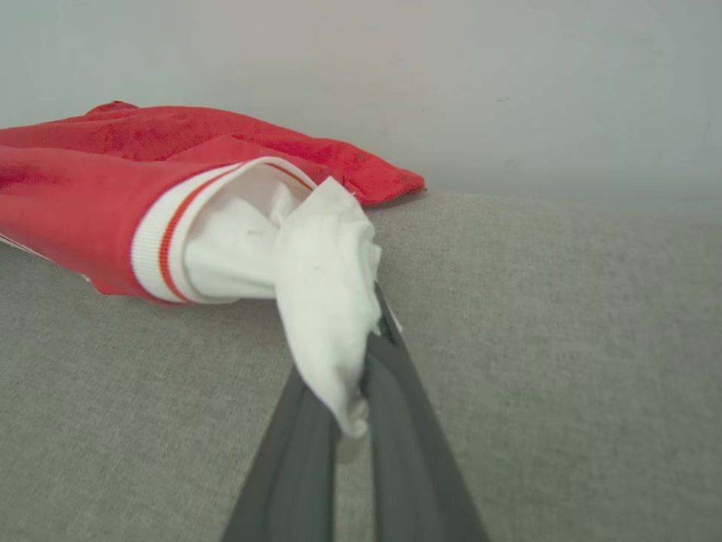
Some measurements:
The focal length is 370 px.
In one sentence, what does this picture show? A robot gripper pinches a piece of white fabric connected to a red garment with a striped white band, lying on a grey fabric surface.
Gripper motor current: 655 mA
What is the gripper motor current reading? 655 mA
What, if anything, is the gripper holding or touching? A piece of white fabric
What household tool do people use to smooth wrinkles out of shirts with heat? An iron
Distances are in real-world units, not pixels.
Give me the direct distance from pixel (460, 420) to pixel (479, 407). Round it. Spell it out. one centimetre
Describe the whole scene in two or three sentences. A red piece of clothing with a white band and a thin red-orange stripe lies on the left, with white fabric coming out of its opening. Dark gripper fingers reach in from the bottom and grasp the white fabric. The surface underneath is grey and woven-looking, and a plain pale area fills the background.
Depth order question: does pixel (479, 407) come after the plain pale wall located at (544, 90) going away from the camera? nope
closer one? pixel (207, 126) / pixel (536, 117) pixel (207, 126)
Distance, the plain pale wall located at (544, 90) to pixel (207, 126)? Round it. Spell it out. twenty-eight centimetres
